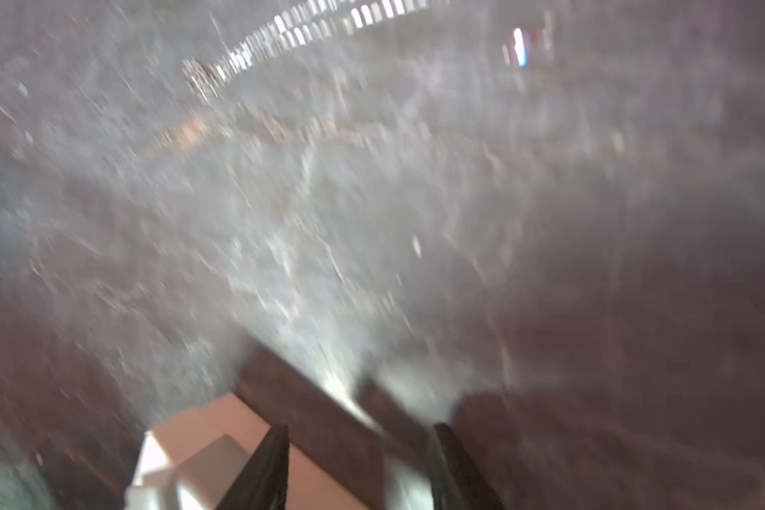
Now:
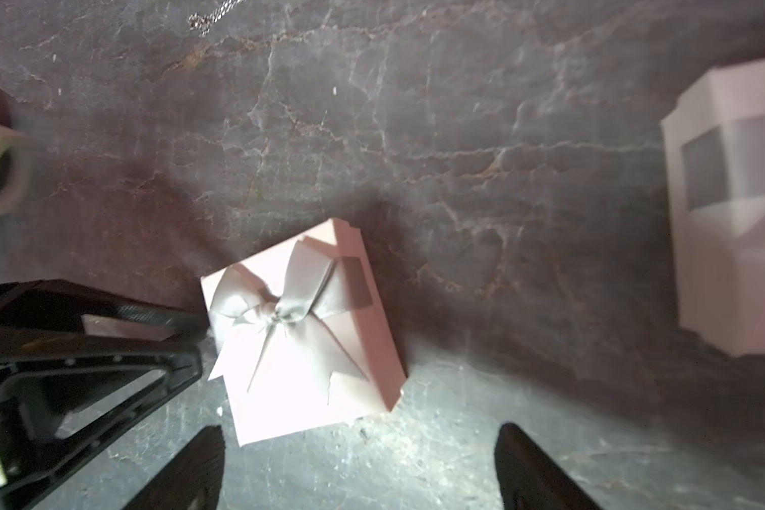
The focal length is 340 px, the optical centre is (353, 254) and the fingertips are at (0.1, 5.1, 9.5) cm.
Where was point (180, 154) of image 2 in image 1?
[172, 272]
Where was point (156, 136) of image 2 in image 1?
[139, 236]
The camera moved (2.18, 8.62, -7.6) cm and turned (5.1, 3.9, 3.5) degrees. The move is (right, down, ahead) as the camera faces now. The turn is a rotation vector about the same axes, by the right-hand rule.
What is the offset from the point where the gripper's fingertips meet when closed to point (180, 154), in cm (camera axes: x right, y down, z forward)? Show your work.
In image 1: (172, 272)
Lens distortion: small
Without the rotation = (172, 272) rotated by (-5.1, -3.9, -3.5) degrees = (142, 316)
Parallax in y = 316 − 154 = 162 px
Pixels from centre = 316 − 254 = 62 px
Depth = (focal length × move down − pixels from centre × move ahead) / parallax = (340 × 8.62 − 62 × (-7.6)) / 162 = (2930.8 − (-471.2)) / 162 = 3402 / 162 = 21.0 cm
Right of the camera ≈ -10.7 cm
Down from the camera ≈ -5.8 cm
From the fingertips = (right, down, depth) − fingertips = (-10.7, -5.8, 21.0) − (0.1, 5.1, 9.5) = (-10.8, -10.9, 11.5) cm
Would the fingertips close on that exact spot? no
